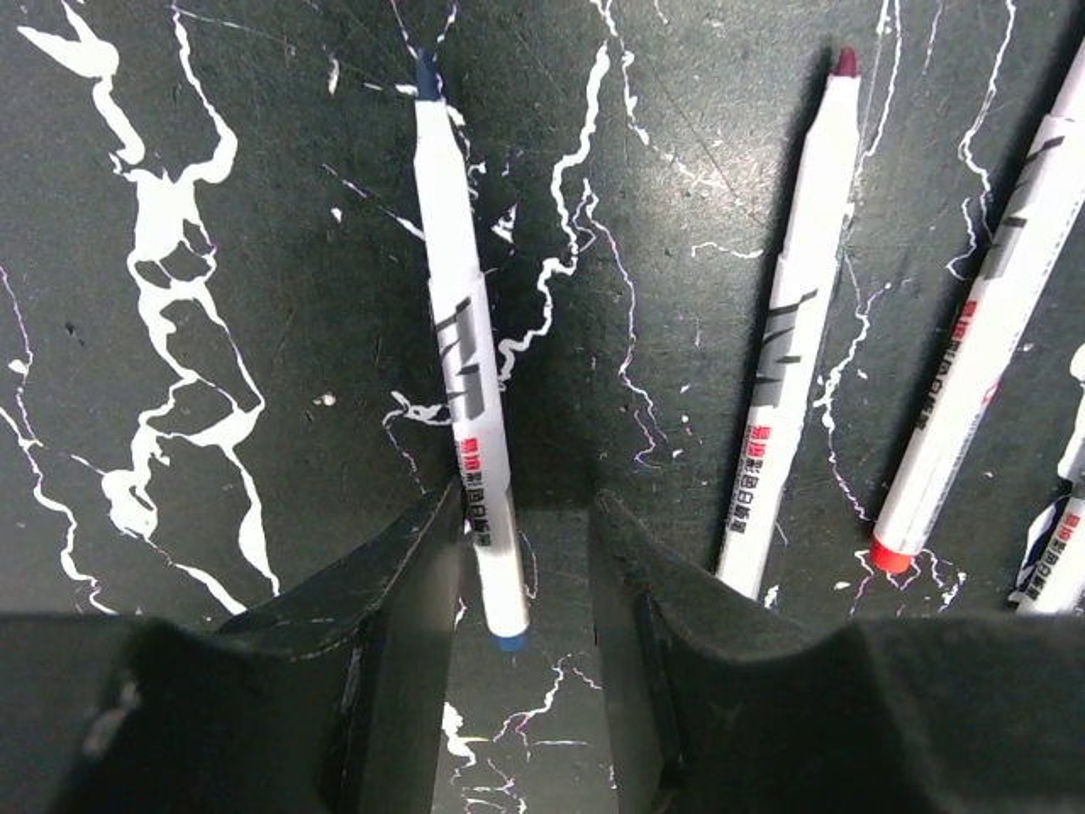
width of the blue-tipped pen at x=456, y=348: 1.0 cm
